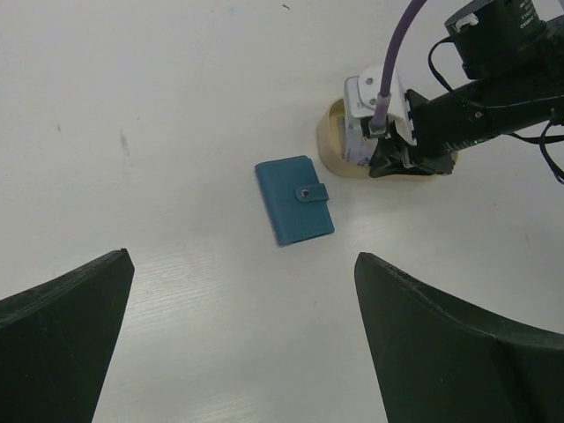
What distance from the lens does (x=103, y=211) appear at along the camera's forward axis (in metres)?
0.417

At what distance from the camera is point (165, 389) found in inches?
15.07

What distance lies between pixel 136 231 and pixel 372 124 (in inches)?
10.81

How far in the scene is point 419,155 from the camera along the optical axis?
386mm

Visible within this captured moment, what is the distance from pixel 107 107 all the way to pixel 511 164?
59.4 centimetres

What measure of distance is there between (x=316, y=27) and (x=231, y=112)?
208mm

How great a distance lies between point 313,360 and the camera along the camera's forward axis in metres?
0.436

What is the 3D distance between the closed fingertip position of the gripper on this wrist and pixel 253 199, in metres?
0.328

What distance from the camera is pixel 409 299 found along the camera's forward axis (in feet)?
0.323

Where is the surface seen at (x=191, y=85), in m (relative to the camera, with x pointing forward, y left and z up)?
(0.496, 0.119, 0.165)

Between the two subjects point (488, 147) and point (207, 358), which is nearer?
point (207, 358)

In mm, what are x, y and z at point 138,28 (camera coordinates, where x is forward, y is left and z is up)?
(500, 192, 245)

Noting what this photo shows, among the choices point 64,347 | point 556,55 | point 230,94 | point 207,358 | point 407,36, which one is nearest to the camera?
point 64,347

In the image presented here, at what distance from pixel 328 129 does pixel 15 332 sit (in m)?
0.466

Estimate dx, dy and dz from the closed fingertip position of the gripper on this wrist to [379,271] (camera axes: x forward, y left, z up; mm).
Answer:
(-25, -46, -1)

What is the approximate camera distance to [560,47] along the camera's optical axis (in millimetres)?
302

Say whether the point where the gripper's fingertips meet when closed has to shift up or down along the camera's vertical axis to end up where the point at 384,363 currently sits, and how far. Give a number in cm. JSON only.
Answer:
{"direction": "down", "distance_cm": 2.8}

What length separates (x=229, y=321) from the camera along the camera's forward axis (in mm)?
423

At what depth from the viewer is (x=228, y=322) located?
42.2cm

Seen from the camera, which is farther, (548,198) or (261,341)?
(548,198)

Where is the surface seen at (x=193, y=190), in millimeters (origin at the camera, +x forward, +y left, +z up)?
(455, 107, 25)

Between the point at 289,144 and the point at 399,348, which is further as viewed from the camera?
the point at 289,144

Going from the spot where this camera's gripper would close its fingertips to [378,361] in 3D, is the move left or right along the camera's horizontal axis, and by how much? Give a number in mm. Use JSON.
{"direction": "right", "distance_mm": 46}

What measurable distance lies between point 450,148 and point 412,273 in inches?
7.53

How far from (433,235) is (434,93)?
0.763 feet

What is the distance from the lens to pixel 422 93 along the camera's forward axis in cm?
60.6

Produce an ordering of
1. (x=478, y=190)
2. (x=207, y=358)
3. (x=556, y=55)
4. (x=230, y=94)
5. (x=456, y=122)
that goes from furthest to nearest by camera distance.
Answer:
(x=478, y=190)
(x=230, y=94)
(x=207, y=358)
(x=456, y=122)
(x=556, y=55)
